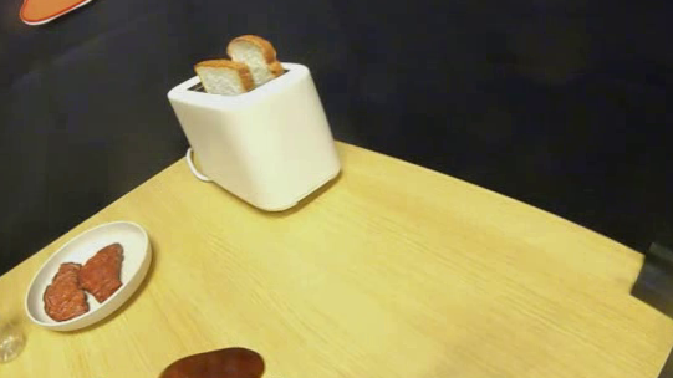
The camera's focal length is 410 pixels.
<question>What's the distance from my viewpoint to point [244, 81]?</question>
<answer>Roughly 38.2 centimeters</answer>
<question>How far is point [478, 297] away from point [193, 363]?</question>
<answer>Roughly 25.4 centimeters</answer>
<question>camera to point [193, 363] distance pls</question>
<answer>Roughly 10.8 centimeters</answer>
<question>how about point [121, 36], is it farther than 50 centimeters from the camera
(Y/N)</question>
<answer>Y</answer>
